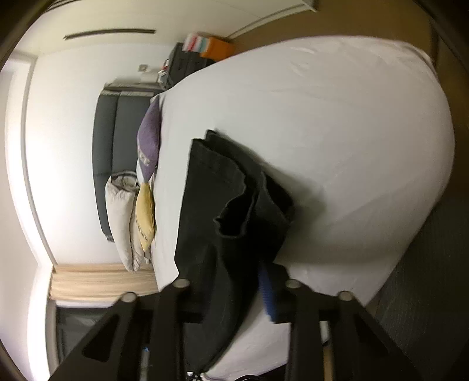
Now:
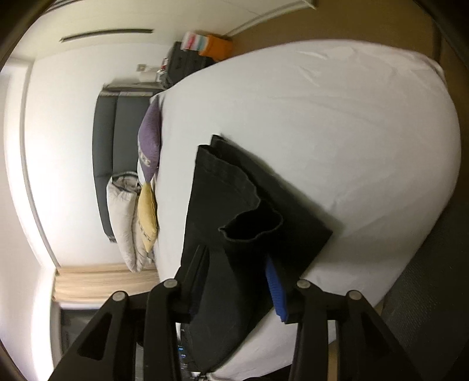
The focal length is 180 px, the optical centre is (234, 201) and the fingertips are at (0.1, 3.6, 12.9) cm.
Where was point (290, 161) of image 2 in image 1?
[278, 149]
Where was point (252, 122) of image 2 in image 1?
[245, 114]
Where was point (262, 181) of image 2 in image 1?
[251, 170]
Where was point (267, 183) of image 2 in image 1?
[255, 172]
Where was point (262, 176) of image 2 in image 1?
[251, 166]
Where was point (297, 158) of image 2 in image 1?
[286, 146]
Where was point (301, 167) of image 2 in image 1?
[289, 155]
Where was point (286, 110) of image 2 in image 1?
[276, 102]
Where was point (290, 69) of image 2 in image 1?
[282, 64]
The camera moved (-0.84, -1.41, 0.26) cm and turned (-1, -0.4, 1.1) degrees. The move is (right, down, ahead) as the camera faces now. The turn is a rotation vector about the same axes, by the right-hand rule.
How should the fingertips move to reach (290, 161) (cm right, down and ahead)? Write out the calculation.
Match in image 1: (278, 149)
Lens distortion: small
Without the rotation = (278, 149) rotated by (1, 0.4, -1.1) degrees = (279, 145)
Shift in y = 145 - 161 = -16 px
Pixels from centre = 145 - 201 = -56 px
Depth = (focal length × move down - pixels from centre × move ahead) / shift = (180 × (-1.41) - (-56) × 0.26) / (-16) = (-253.8 - (-14.56)) / (-16) = -239.24 / (-16) = 15.0 cm
Right of the camera ≈ 4.9 cm
Down from the camera ≈ -3.5 cm
From the fingertips = (right, down, depth) - fingertips = (4.9, -3.5, 15.0) - (0.1, 3.6, 12.9) = (4.8, -7.1, 2.1) cm
Between the fingers? no
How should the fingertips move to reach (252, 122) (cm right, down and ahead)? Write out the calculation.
Match in image 1: (245, 114)
Lens distortion: too large to triangulate
Estimated depth ≈ 19.2 cm
Right of the camera ≈ 2.1 cm
Down from the camera ≈ -9.1 cm
From the fingertips = (right, down, depth) - fingertips = (2.1, -9.1, 19.2) - (0.1, 3.6, 12.9) = (2.0, -12.7, 6.3) cm
Between the fingers? no
